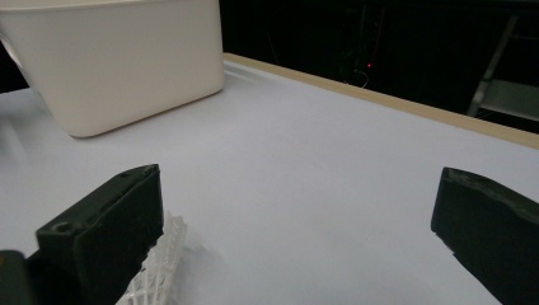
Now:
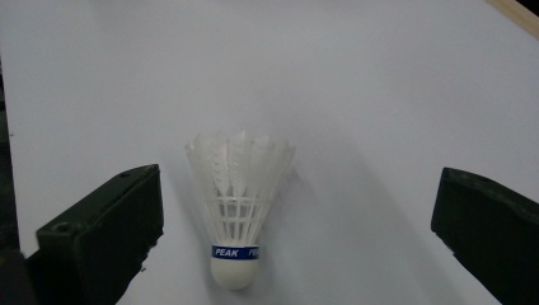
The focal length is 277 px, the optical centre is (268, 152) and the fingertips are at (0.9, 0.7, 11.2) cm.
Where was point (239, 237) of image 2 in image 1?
out of view
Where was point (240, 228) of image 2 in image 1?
[149, 299]
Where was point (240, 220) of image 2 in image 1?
[148, 291]
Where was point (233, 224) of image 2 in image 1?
[141, 297]
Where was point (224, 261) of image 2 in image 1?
out of view
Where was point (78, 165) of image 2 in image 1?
out of view
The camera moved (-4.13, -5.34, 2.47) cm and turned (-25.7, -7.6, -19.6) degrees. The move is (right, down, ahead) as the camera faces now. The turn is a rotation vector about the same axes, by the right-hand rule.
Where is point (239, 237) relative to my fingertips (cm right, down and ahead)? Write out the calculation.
Same point in image 1: out of view, so can't triangulate
Depth ≈ 14.8 cm
Right of the camera = (x - centre x) · depth / focal length = (239 - 268) · 14.8 / 277 = -1.5 cm
Down from the camera = (y - centre y) · depth / focal length = (237 - 152) · 14.8 / 277 = 4.5 cm
From the fingertips = (right, down, depth) - fingertips = (-1.5, 4.5, 14.8) - (0.9, 0.7, 11.2) = (-2.4, 3.8, 3.6) cm
Between the fingers? no
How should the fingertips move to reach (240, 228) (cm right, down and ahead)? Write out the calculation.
Same point in image 1: (149, 299)
Lens distortion: small
Corrected for the turn = (149, 299) rotated by (25.7, 7.6, 19.6) degrees = (182, 127)
Parallax in y = 127 - 228 = -101 px
Pixels from centre = 127 - 152 = -25 px
Depth = (focal length · move down - pixels from centre · move ahead) / parallax = (277 · (-5.34) - (-25) · 2.47) / (-101) = (-1479.18 - (-61.75)) / (-101) = -1417.43 / (-101) = 14.0 cm
Right of the camera = (x - centre x) · depth / focal length = (240 - 268) · 14.0 / 277 = -1.4 cm
Down from the camera = (y - centre y) · depth / focal length = (228 - 152) · 14.0 / 277 = 3.8 cm
From the fingertips = (right, down, depth) - fingertips = (-1.4, 3.8, 14.0) - (0.9, 0.7, 11.2) = (-2.3, 3.1, 2.8) cm
Between the fingers? no
